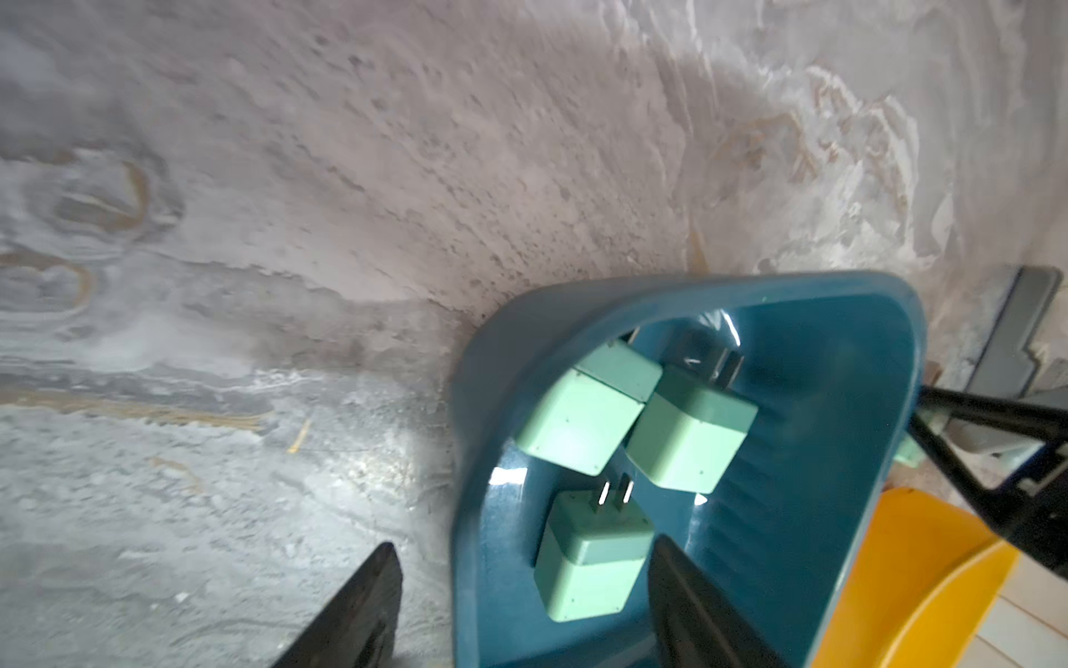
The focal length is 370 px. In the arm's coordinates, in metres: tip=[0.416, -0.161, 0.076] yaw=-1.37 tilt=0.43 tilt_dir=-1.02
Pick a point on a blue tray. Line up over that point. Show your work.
Blue tray: at (832, 332)
Where the gripper would land: (467, 431)
Offset right in the image: about 0.129 m
Offset up in the image: about 0.036 m
Image right, in the arm's axes = (cos(yaw), sin(yaw)) = (cos(-1.37), sin(-1.37)) = (0.199, -0.980)
Image up, in the arm's axes = (-sin(yaw), cos(yaw)) = (0.980, 0.199)
Move = offset right * image right + offset up * image up = 0.129 * (0.199, -0.980) + 0.036 * (0.980, 0.199) = (0.061, -0.119) m
New position = tip + move = (0.416, -0.161) + (0.061, -0.119) = (0.477, -0.280) m
Distance to move = sqrt(0.061^2 + (-0.119)^2) = 0.134 m
Lined up before the move (within 0.02 m)? 0.134 >= 0.02, so no
